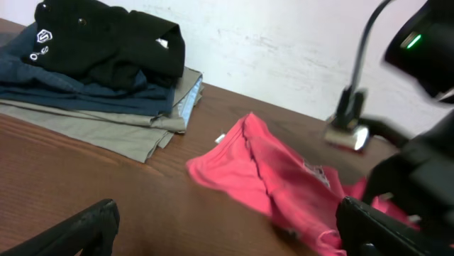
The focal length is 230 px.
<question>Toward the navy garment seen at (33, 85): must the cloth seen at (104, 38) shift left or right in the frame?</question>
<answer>left</answer>
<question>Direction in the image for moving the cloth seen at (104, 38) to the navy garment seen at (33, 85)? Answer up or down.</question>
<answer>down</answer>
